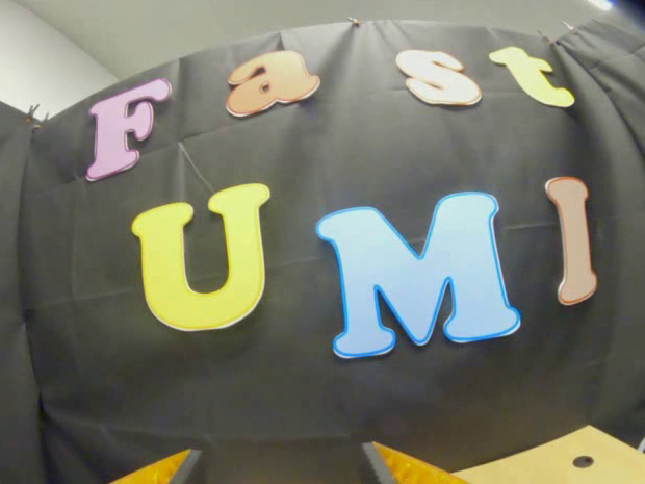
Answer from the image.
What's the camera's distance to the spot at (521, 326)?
It's about 293 millimeters away.

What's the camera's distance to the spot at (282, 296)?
It's about 320 millimeters away.

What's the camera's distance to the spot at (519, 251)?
It's about 308 millimeters away.

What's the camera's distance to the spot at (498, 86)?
It's about 346 millimeters away.

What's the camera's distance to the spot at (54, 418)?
It's about 282 millimeters away.

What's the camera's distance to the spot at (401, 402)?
It's about 285 millimeters away.

